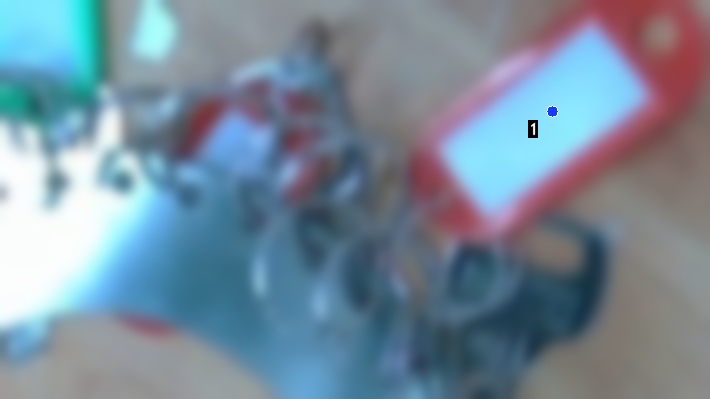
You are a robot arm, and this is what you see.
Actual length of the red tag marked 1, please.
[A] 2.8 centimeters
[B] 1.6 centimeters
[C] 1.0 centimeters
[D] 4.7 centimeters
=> D
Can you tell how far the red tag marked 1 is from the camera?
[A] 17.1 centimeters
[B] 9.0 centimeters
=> A
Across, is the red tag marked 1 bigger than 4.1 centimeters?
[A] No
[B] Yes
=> A
